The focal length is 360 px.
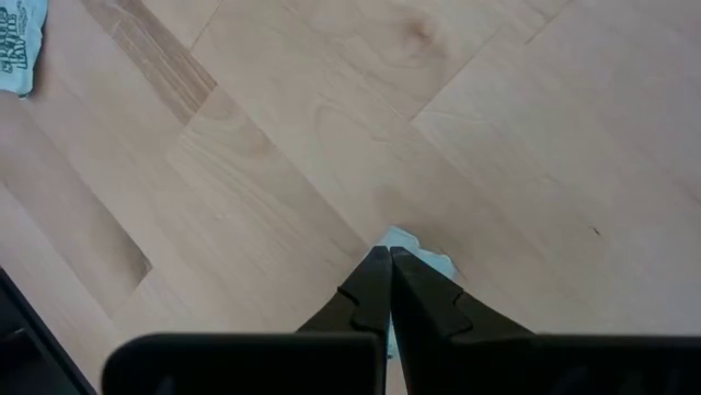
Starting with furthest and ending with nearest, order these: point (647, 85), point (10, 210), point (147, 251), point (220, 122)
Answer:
point (10, 210), point (147, 251), point (220, 122), point (647, 85)

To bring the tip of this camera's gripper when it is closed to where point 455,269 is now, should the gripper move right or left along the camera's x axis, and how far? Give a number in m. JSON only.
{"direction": "right", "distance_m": 0.029}

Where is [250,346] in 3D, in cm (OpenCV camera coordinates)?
(-1.0, 1.4, 3.5)

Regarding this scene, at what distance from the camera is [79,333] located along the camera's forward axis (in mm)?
201

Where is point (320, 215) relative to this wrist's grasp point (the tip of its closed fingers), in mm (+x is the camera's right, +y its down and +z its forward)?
(-24, -12, 42)

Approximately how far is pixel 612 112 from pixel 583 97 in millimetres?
10

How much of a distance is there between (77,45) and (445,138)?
0.622 feet

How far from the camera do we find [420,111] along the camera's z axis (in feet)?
0.441

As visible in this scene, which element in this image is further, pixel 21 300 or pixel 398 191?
pixel 21 300

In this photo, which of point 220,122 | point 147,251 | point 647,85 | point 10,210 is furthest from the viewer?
point 10,210

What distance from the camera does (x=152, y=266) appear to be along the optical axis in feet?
0.593

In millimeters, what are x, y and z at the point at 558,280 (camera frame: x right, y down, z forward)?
(74, 29, 127)

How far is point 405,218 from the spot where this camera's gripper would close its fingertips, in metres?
0.035

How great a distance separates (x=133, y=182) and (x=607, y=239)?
0.208 meters

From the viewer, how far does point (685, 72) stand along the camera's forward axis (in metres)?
0.110

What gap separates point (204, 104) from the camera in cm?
16.2

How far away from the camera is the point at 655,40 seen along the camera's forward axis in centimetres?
11.1

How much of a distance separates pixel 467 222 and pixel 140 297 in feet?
0.553

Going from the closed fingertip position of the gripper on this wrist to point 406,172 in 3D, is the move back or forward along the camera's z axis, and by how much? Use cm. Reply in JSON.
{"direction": "forward", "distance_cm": 2.9}

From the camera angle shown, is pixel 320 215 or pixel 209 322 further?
pixel 209 322

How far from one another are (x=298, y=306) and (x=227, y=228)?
49mm

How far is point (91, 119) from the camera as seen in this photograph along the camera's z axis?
0.598 feet

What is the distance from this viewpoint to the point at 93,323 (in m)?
0.197

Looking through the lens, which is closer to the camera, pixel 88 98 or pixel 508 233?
pixel 508 233

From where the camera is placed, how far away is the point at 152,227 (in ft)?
0.584

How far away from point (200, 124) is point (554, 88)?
146 mm

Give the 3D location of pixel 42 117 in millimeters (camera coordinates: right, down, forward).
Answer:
(-170, -45, 192)
